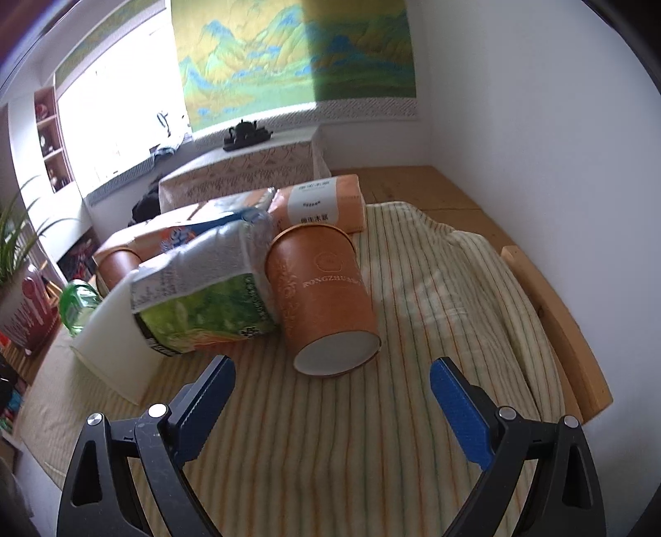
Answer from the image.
The orange paper cup seen at (x=326, y=298) appears at a camera distance of 14 cm.
Measured point to point, the spot at pixel (x=216, y=461) and the spot at pixel (x=179, y=352) are 9 cm apart.
The spot at pixel (x=354, y=148) is more remote from the camera than the spot at pixel (x=179, y=352) by 128 cm.
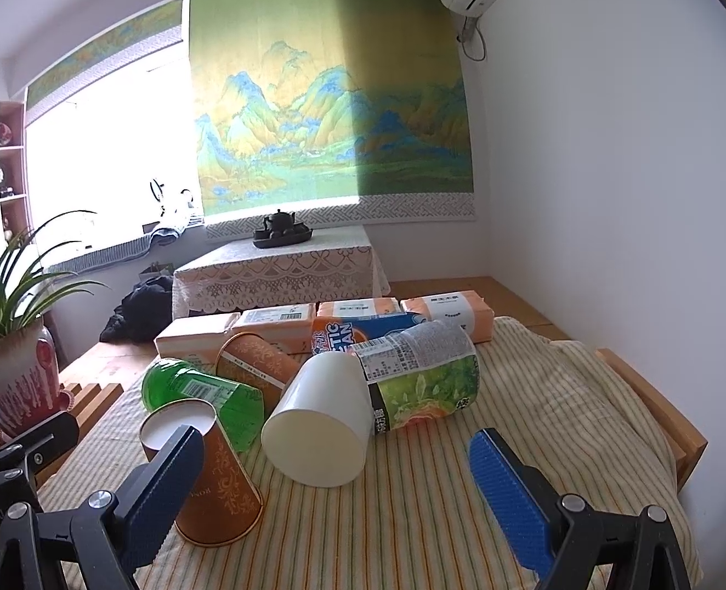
The white cup seen at (x=323, y=425) appears at a camera distance of 20 cm.
Measured point to point, the spot at pixel (x=176, y=392) and the spot at pixel (x=507, y=90) are 168 cm apart.
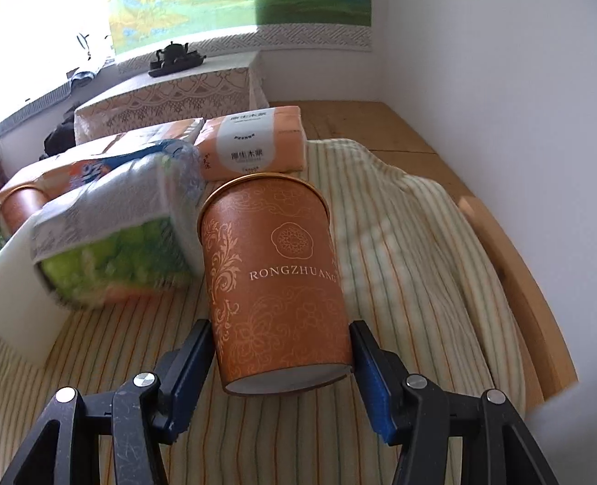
The spot at pixel (x=285, y=80) appears at a camera distance of 142 cm.
Measured point to point, the green label seen at (x=118, y=246) and the spot at pixel (x=285, y=80) are 159 cm apart.
